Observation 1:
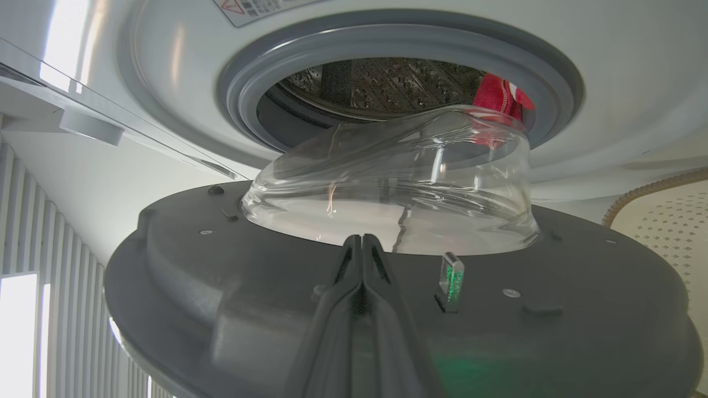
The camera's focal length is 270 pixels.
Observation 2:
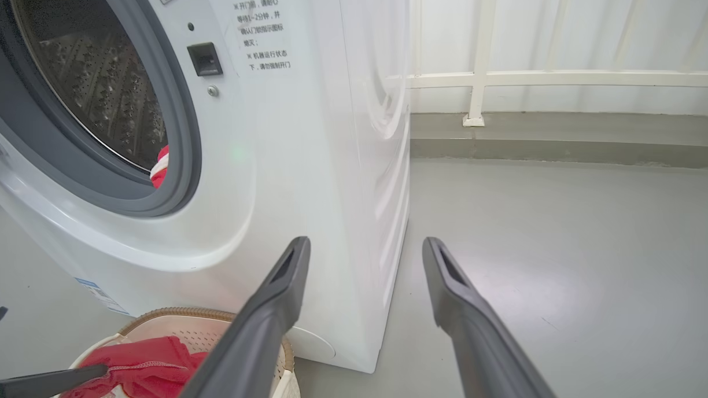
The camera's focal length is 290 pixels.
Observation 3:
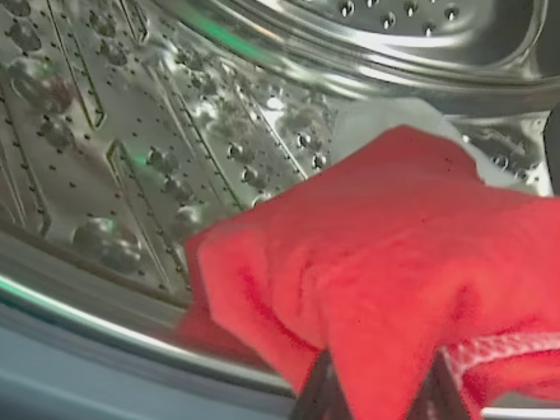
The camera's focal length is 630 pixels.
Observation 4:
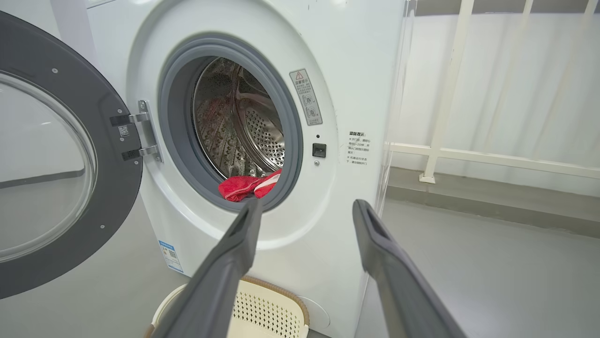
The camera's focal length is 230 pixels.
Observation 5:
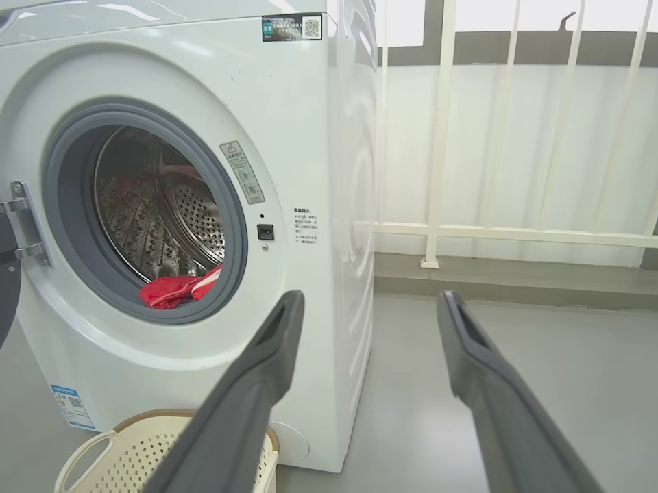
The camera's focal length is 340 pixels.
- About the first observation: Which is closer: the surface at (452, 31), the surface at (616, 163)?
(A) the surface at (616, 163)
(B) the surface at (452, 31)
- B
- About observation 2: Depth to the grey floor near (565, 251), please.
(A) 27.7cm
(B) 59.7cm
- B
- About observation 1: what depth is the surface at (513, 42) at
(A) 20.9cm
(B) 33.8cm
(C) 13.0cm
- C
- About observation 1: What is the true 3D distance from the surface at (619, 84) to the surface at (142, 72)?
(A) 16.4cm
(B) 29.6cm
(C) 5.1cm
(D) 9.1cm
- B
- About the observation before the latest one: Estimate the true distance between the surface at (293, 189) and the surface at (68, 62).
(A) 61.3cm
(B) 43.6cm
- B
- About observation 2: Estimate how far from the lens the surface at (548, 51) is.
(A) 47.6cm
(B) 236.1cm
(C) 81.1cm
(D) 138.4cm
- C
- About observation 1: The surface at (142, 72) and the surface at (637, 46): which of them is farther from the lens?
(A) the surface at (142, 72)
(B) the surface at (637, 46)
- A
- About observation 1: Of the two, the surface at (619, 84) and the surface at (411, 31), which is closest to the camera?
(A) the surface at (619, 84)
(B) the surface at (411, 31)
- B
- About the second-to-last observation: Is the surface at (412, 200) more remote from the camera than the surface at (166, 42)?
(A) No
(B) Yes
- B
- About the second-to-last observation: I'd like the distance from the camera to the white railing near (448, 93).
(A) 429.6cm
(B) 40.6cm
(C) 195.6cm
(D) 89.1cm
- D
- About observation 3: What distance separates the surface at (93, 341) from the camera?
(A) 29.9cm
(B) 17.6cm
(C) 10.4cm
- B
